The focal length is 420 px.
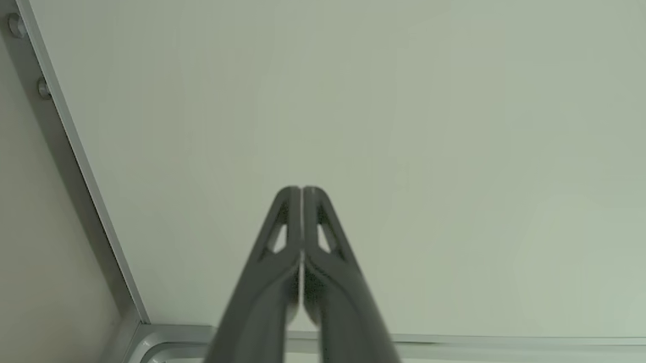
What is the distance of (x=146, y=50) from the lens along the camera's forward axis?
21.92 inches

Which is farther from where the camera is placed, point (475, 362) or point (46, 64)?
point (475, 362)

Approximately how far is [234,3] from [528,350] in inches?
33.19

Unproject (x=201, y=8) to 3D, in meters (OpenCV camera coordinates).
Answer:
(-0.159, -0.229, 0.527)

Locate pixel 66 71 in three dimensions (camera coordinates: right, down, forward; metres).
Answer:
(-0.378, -0.164, 0.574)

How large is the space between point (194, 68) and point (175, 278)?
0.432m

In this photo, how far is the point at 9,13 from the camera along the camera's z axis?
57.7 centimetres

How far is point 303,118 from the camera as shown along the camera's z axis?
1.998 feet

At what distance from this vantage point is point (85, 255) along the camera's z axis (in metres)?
0.772

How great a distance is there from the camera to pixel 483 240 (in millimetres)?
715

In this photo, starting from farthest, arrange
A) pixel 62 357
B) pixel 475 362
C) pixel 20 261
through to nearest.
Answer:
1. pixel 475 362
2. pixel 62 357
3. pixel 20 261

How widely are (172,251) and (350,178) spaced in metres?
0.368

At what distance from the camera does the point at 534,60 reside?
21.35 inches

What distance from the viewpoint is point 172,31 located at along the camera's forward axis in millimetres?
544

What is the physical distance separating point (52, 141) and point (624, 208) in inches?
36.98

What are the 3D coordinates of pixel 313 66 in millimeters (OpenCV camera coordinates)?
(-12, -159, 566)

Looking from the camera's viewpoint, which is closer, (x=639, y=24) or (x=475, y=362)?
(x=639, y=24)

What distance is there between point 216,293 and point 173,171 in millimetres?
286

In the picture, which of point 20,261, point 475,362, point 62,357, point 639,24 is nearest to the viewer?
point 639,24

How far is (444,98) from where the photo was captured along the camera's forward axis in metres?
0.580

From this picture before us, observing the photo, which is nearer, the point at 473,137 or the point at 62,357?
the point at 473,137

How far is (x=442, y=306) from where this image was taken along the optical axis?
813 mm

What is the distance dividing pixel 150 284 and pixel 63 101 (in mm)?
395
